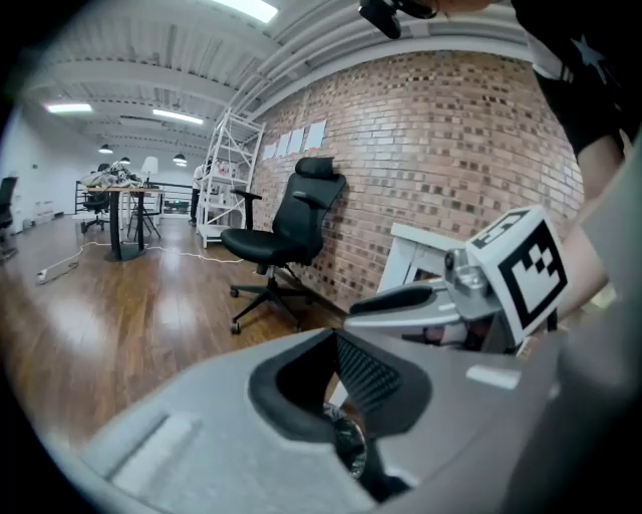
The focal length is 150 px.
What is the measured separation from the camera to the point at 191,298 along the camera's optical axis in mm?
828

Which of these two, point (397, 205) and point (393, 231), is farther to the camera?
point (397, 205)

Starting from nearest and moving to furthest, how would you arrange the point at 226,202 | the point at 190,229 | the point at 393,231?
the point at 393,231, the point at 226,202, the point at 190,229

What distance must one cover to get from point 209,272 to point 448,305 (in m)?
1.640

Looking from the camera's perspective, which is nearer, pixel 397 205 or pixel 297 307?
pixel 397 205

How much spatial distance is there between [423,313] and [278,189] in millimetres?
1725

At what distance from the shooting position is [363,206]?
94.7cm

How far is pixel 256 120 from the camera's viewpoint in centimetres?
195.4

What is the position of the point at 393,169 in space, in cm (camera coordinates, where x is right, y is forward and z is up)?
(41.4, 80.4, 52.9)

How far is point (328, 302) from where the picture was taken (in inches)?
45.11

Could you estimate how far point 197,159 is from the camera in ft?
11.225

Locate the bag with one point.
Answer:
[352, 448]

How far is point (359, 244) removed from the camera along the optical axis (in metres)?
0.981

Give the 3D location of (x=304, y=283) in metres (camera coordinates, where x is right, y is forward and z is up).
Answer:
(-0.189, 1.320, -0.248)

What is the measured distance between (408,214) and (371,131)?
65.8cm

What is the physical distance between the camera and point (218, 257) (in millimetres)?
1556

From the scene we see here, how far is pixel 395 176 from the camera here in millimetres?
801

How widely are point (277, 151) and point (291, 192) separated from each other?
0.912 meters
